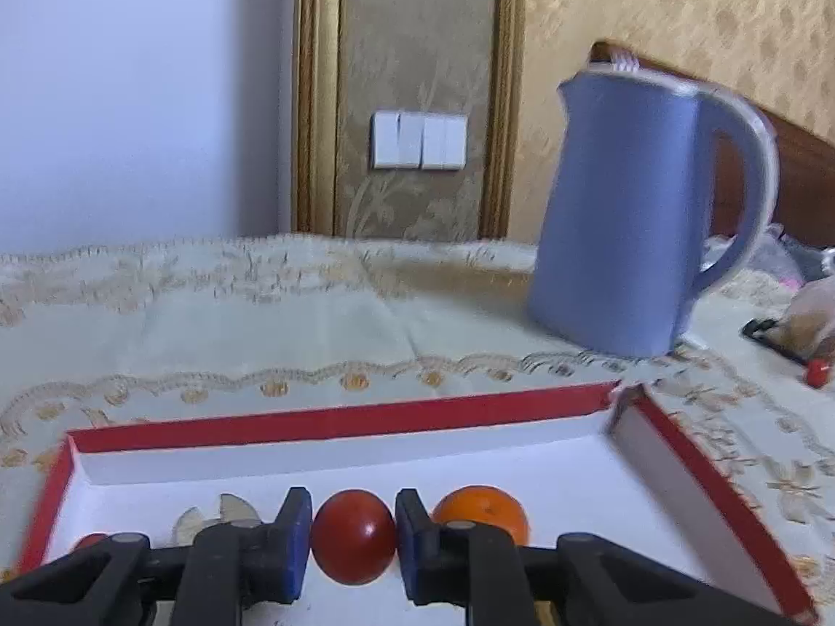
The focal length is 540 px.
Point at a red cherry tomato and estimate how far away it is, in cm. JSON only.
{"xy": [353, 533], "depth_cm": 13.5}
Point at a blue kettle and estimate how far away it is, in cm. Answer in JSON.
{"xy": [619, 280], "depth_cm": 38.8}
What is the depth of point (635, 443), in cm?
29.0
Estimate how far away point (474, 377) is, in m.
0.371
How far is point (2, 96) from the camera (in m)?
0.655
